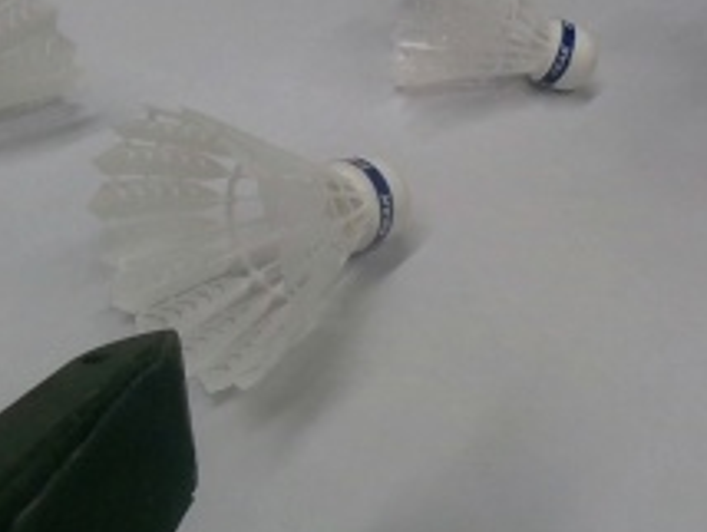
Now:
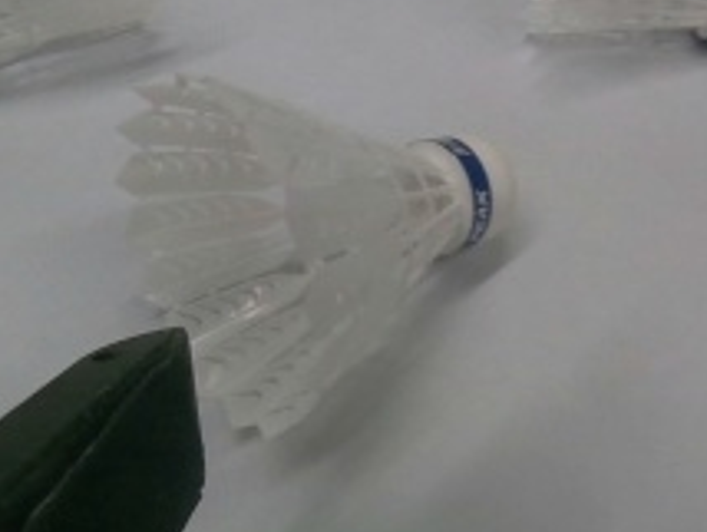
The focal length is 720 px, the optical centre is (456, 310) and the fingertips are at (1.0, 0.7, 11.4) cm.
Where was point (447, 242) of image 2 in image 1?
[361, 239]
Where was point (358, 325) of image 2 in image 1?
[301, 307]
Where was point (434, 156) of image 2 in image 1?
[345, 171]
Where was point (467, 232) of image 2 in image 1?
[376, 229]
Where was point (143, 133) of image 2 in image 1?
[113, 164]
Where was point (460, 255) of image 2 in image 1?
[370, 252]
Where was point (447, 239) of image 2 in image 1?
[361, 235]
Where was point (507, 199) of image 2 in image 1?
[404, 202]
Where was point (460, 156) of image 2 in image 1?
[365, 170]
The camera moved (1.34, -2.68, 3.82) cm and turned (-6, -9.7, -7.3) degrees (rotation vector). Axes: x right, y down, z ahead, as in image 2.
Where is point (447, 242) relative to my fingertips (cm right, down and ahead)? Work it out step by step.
Same point in image 1: (361, 239)
Lens distortion: small
Corrected for the turn = (361, 239) rotated by (6, 9.7, 7.3) degrees = (497, 159)
Disparity in y = 159 - 242 = -83 px
Pixels from centre = 159 - 310 = -151 px
Depth = (focal length · move down - pixels from centre · move ahead) / disparity = (720 · (-2.68) - (-151) · 3.82) / (-83) = (-1929.6 - (-576.82)) / (-83) = -1352.78 / (-83) = 16.3 cm
Right of the camera = (x - centre x) · depth / focal length = (447 - 456) · 16.3 / 720 = -0.2 cm
Down from the camera = (y - centre y) · depth / focal length = (242 - 310) · 16.3 / 720 = -1.5 cm
From the fingertips = (right, down, depth) - fingertips = (-0.2, -1.5, 16.3) - (1.0, 0.7, 11.4) = (-1.2, -2.2, 4.9) cm
Would closing now pinch that exact spot? no
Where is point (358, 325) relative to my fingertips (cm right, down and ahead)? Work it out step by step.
Same point in image 1: (301, 307)
Lens distortion: small
Corrected for the turn = (301, 307) rotated by (6, 9.7, 7.3) degrees = (431, 220)
Disparity in y = 220 - 325 = -105 px
Pixels from centre = 220 - 310 = -90 px
Depth = (focal length · move down - pixels from centre · move ahead) / disparity = (720 · (-2.68) - (-90) · 3.82) / (-105) = (-1929.6 - (-343.8)) / (-105) = -1585.8 / (-105) = 15.1 cm
Right of the camera = (x - centre x) · depth / focal length = (358 - 456) · 15.1 / 720 = -2.1 cm
Down from the camera = (y - centre y) · depth / focal length = (325 - 310) · 15.1 / 720 = 0.3 cm
From the fingertips = (right, down, depth) - fingertips = (-2.1, 0.3, 15.1) - (1.0, 0.7, 11.4) = (-3.1, -0.4, 3.7) cm
Would closing now pinch that exact spot? no
